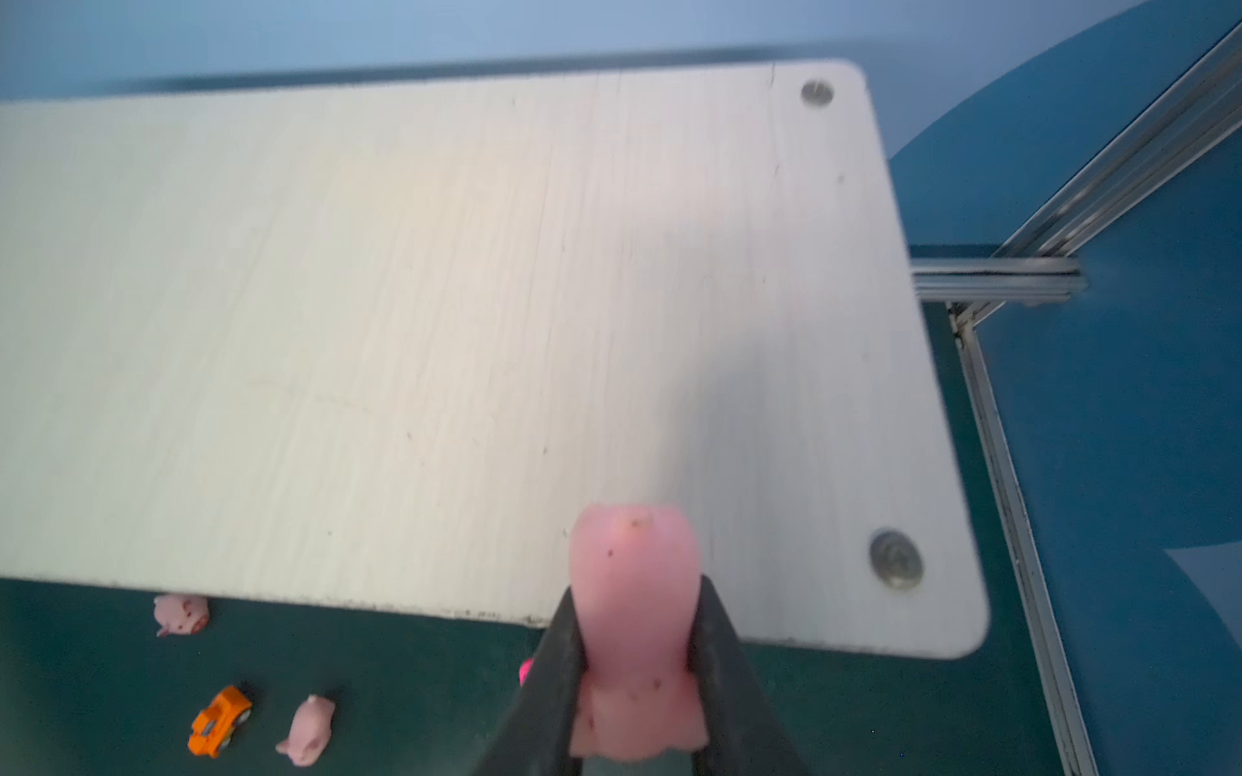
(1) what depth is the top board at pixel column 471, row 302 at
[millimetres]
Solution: Approximately 151 millimetres.
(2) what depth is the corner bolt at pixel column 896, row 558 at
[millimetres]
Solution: Approximately 109 millimetres.
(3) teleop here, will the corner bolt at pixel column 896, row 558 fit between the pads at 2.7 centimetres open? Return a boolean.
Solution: True
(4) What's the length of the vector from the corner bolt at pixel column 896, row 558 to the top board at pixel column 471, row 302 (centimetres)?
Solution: I'd say 14.4 centimetres.
